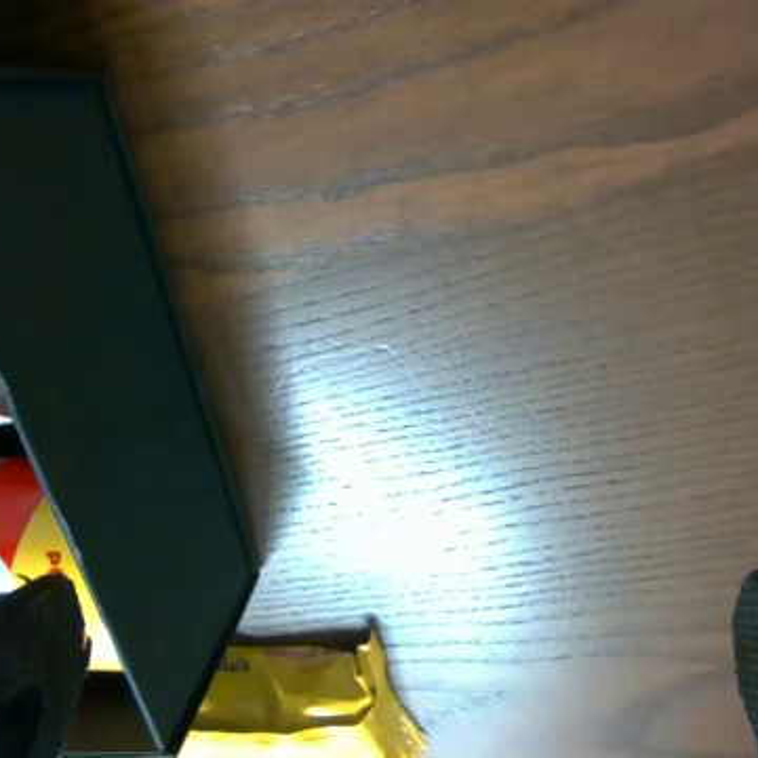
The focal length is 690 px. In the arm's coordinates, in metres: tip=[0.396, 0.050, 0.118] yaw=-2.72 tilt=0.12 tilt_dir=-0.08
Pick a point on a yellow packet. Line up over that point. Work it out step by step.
Yellow packet: pixel (300, 702)
Going straight down, the gripper lands at: (445, 338)
Gap right in the image ≈ -0.050 m
Gap up in the image ≈ -0.139 m
Image right, in the arm's axes = (cos(yaw), sin(yaw)) = (cos(-2.72), sin(-2.72)) = (-0.912, -0.409)
Image up, in the arm's axes = (-sin(yaw), cos(yaw)) = (0.409, -0.912)
Move = gap right × image right + gap up × image up = -0.050 × (-0.912, -0.409) + (-0.139) × (0.409, -0.912) = (-0.011, 0.147) m
New position = tip + move = (0.396, 0.050) + (-0.011, 0.147) = (0.385, 0.197) m
Length of the move = √((-0.011)² + 0.147²) = 0.147 m
Lined up before moving (within 0.02 m)? 0.147 ≥ 0.02, so no
